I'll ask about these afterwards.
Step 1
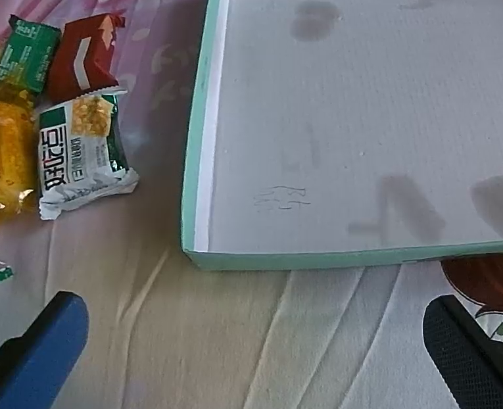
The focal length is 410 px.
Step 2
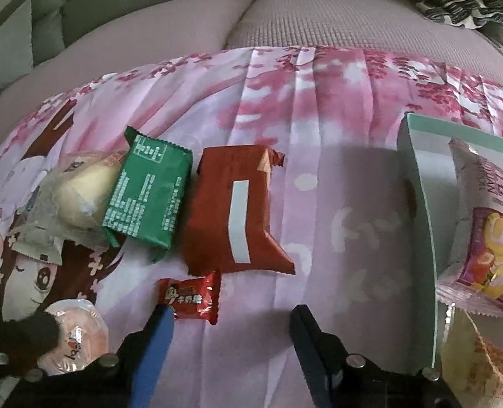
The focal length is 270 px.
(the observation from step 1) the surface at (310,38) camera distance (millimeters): 263
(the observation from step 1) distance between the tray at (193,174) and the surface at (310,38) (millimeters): 136
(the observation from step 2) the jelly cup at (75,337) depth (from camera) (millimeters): 109
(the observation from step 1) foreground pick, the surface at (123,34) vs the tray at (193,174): tray at (193,174)
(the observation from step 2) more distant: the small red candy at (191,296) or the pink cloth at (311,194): pink cloth
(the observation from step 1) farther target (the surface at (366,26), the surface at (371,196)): surface at (366,26)
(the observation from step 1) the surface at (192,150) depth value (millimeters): 206
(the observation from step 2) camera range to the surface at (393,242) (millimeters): 133
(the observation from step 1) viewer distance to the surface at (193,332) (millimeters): 196
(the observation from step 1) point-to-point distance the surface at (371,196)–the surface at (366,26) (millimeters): 135
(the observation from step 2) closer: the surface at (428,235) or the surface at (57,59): surface at (428,235)
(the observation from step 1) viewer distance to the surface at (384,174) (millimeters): 214
